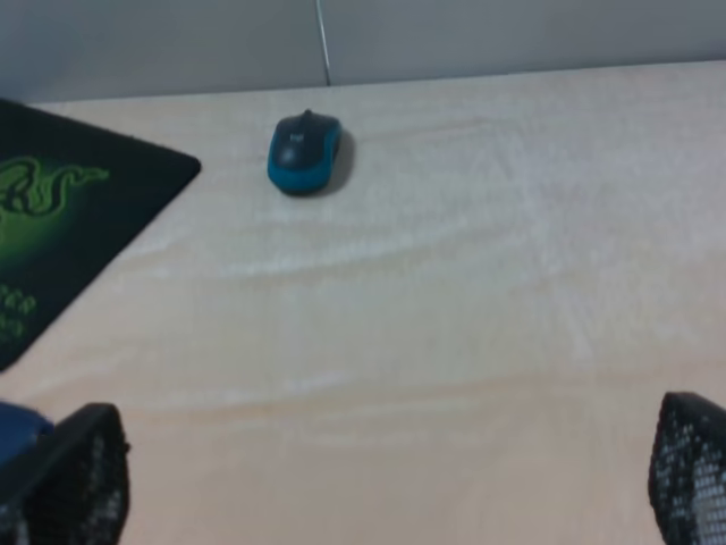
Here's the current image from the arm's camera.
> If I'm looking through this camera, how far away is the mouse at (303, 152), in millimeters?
550 millimetres or so.
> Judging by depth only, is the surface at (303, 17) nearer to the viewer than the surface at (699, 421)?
No.
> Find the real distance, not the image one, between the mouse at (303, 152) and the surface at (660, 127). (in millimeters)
Roughly 301 millimetres.
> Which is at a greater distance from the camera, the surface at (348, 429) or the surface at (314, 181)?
The surface at (314, 181), by depth.
